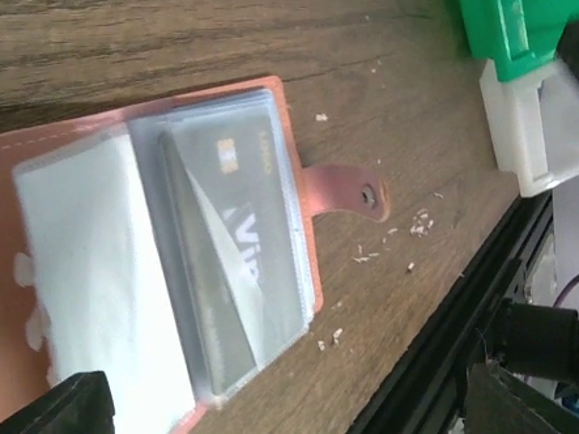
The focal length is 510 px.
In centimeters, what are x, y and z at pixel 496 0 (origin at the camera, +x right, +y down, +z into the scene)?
(14.0, -14.7, 34.6)

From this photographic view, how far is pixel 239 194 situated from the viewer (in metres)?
0.174

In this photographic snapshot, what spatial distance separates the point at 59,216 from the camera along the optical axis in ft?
0.410

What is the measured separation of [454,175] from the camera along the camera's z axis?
0.385 meters

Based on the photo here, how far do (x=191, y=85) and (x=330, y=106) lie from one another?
3.48 inches

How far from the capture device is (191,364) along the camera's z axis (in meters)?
0.160

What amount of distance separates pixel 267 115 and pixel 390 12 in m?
0.149

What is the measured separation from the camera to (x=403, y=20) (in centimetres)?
30.7

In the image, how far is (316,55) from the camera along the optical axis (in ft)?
0.767

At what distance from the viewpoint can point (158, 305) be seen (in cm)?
15.0

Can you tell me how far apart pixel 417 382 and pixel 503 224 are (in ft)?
0.755

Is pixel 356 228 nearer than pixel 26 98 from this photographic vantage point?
No

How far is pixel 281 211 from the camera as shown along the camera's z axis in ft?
0.639

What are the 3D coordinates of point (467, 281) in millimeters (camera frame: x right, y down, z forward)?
(145, 53, 418)

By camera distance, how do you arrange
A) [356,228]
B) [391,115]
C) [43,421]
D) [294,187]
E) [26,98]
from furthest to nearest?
1. [391,115]
2. [356,228]
3. [294,187]
4. [26,98]
5. [43,421]

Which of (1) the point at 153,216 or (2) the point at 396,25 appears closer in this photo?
(1) the point at 153,216

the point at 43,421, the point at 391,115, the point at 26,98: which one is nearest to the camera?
the point at 43,421

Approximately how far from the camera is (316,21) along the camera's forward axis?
0.765ft

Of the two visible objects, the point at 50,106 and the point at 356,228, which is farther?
the point at 356,228

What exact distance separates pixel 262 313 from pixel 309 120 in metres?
0.092

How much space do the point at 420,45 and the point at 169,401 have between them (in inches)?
10.59

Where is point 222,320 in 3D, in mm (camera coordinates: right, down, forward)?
(-22, 34, 168)

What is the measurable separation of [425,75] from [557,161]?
0.201 metres
